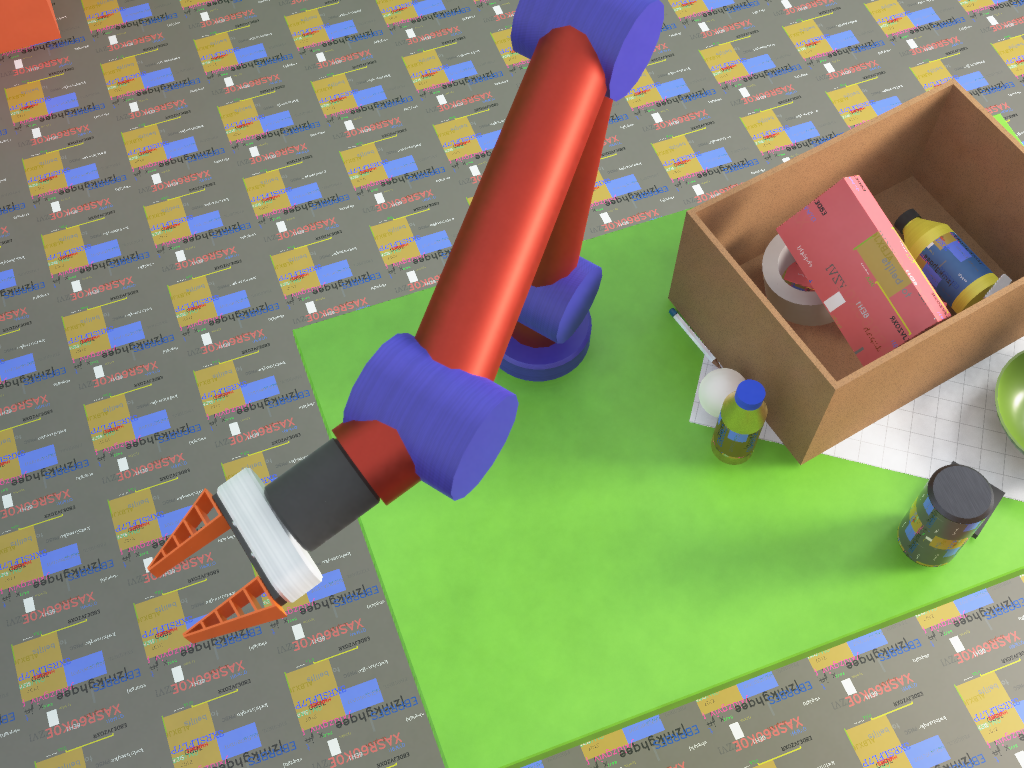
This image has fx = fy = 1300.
distance camera to the pencil at x=694, y=337	1.5 meters
further back: the box at x=862, y=270 or the surface at x=785, y=704	the surface at x=785, y=704
the can at x=945, y=515 distance from viewpoint	1.3 meters
the box at x=862, y=270–the surface at x=149, y=625 distance	1.3 meters
